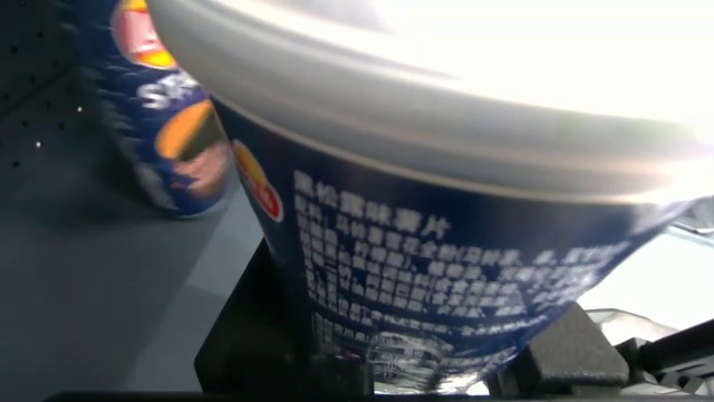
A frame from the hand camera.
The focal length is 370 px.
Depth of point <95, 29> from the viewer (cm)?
19.4 cm
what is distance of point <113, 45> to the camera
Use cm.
19.7 cm
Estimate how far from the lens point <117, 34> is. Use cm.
19.4 cm
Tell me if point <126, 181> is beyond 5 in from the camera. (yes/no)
yes
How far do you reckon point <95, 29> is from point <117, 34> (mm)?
12 mm
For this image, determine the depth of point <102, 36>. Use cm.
19.5 cm
